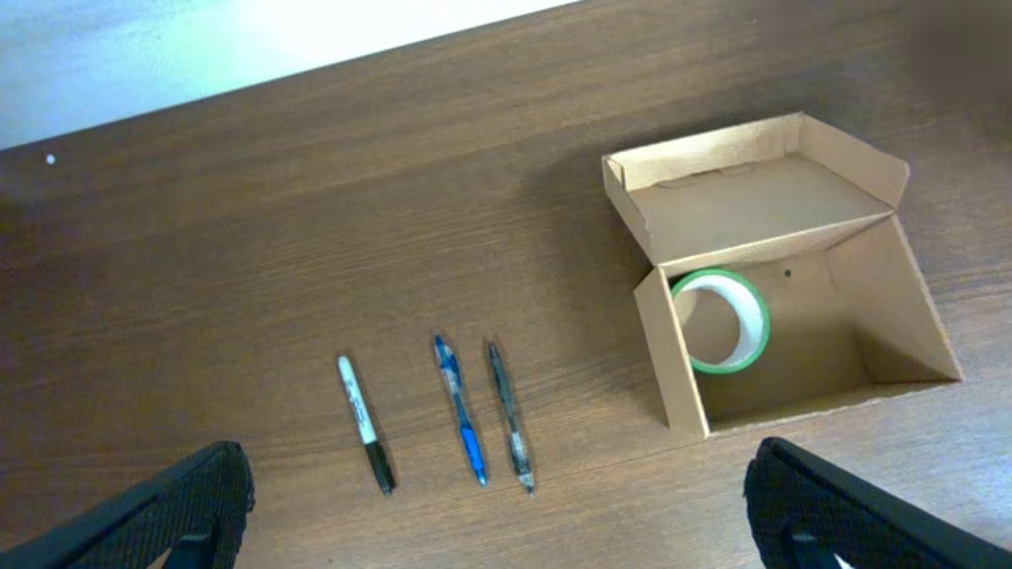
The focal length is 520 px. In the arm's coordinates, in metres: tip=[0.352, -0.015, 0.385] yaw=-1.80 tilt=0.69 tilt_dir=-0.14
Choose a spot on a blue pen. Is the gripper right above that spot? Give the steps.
Blue pen: at (445, 354)
Spot straight below the gripper: (538, 420)
Gap right in the image ≈ -0.089 m
Gap up in the image ≈ 0.060 m
Image right, in the arm's axes = (cos(yaw), sin(yaw)) = (cos(-1.80), sin(-1.80)) = (-0.227, -0.974)
Image up, in the arm's axes = (-sin(yaw), cos(yaw)) = (0.974, -0.227)
Move = gap right · image right + gap up · image up = -0.089 · (-0.227, -0.974) + 0.060 · (0.974, -0.227) = (0.079, 0.073) m
New position = tip + move = (0.352, -0.015) + (0.079, 0.073) = (0.431, 0.058) m
Length of the move = √(0.079² + 0.073²) = 0.108 m
Lined up (within 0.02 m)? 0.108 ≥ 0.02, so no
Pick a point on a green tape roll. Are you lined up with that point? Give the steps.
Green tape roll: at (725, 283)
Spot straight below the gripper: (538, 420)
Gap right in the image ≈ 0.166 m
Gap up in the image ≈ 0.118 m
Image right, in the arm's axes = (cos(yaw), sin(yaw)) = (cos(-1.80), sin(-1.80)) = (-0.227, -0.974)
Image up, in the arm's axes = (-sin(yaw), cos(yaw)) = (0.974, -0.227)
Move = gap right · image right + gap up · image up = 0.166 · (-0.227, -0.974) + 0.118 · (0.974, -0.227) = (0.077, -0.188) m
New position = tip + move = (0.352, -0.015) + (0.077, -0.188) = (0.429, -0.203) m
Length of the move = √(0.077² + (-0.188)²) = 0.203 m
Lined up (within 0.02 m)? 0.203 ≥ 0.02, so no
